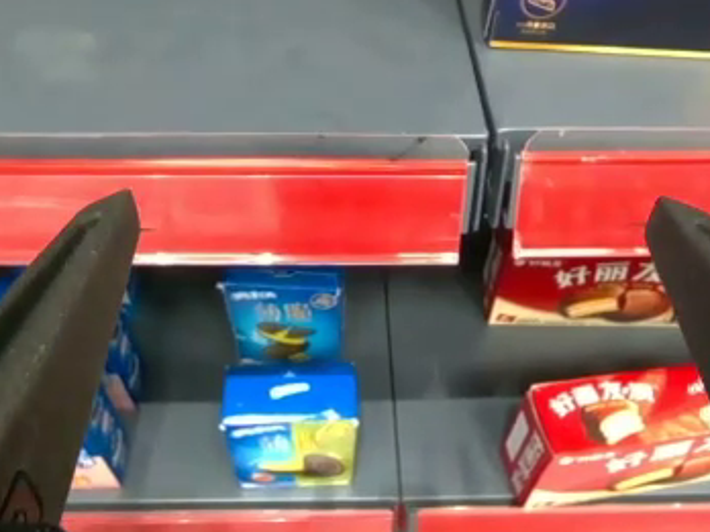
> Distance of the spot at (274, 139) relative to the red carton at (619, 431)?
about 38.2 cm
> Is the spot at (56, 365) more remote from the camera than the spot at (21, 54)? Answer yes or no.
no
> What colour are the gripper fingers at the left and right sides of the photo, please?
Dark grey, nearly black
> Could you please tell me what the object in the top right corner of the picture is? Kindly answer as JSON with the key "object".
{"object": "dark blue box with a gold edge"}
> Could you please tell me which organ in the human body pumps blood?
The heart
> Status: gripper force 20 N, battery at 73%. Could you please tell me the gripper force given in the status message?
20 N
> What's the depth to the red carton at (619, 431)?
about 49.9 cm
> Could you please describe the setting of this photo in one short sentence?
Packaged snacks are displayed on grey shelves with red front edges, like those in a shop.
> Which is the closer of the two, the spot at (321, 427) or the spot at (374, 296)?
the spot at (321, 427)
